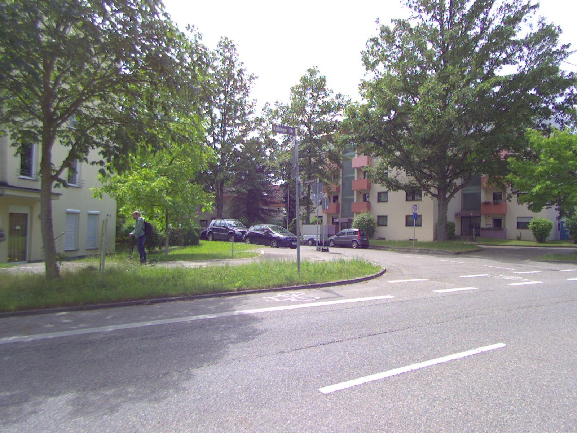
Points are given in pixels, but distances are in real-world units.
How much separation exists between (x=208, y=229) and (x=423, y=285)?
67.8ft

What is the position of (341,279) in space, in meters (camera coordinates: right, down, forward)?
(1.47, 1.67, 9.78)

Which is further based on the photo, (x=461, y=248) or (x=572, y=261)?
(x=461, y=248)

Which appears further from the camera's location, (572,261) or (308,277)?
(572,261)

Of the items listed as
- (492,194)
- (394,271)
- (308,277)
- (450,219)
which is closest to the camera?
(308,277)

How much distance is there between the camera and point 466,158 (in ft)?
105

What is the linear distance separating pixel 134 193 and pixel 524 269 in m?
14.9

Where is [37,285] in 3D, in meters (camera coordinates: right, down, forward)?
(-4.86, 1.28, 6.92)

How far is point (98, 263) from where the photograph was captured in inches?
337

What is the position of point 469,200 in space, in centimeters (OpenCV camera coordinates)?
(2064, -172, 4027)

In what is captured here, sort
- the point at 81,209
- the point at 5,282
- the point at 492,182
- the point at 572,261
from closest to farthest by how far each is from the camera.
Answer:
the point at 5,282
the point at 572,261
the point at 81,209
the point at 492,182

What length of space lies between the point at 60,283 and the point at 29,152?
43.1 ft

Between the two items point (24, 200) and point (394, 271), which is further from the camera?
point (24, 200)

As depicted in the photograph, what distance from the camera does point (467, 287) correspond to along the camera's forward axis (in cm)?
906

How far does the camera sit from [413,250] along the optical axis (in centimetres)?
2219

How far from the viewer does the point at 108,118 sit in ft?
27.8

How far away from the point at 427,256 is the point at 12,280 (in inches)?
649

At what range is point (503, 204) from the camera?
3767cm

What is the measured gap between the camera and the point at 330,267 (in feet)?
35.8

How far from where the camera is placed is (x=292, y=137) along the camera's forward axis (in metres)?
10.1

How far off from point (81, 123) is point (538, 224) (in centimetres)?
3725

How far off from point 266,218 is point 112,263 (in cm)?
3551

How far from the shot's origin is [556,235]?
126ft
